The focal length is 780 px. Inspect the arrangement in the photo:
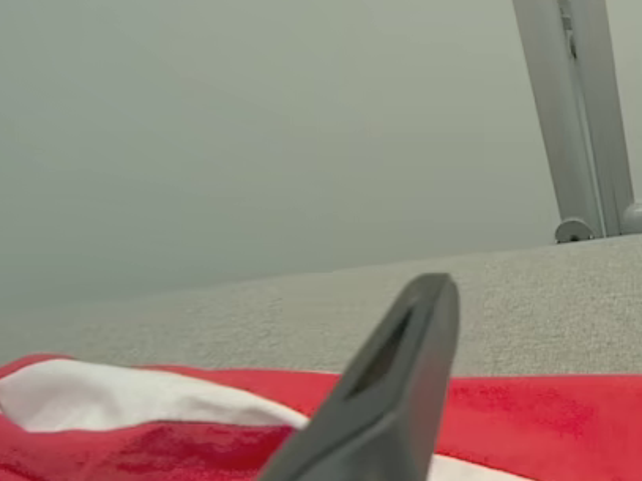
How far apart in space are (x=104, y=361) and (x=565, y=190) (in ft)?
1.37

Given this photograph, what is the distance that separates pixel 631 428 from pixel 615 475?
0.02 meters

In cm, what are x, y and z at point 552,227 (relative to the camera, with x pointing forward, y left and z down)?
(71.0, -21.2, -1.1)

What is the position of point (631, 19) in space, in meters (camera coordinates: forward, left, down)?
(0.601, -0.248, -0.184)

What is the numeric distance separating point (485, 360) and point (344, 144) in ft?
1.45

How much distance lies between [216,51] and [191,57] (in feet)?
0.08

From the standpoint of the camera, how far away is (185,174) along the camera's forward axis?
0.82m

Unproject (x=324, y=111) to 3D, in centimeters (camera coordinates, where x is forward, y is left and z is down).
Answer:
(73.7, -0.5, -11.6)

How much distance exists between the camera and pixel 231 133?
0.78m

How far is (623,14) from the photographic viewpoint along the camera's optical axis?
0.60 m

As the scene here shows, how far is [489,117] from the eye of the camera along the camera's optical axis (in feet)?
2.23

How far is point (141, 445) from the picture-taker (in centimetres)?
24.6

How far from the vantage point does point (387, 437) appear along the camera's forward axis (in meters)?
0.09

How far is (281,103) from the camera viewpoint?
0.75 m

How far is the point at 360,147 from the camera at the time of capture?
0.74 metres

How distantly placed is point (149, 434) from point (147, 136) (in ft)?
1.97

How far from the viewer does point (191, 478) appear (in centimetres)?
24.7
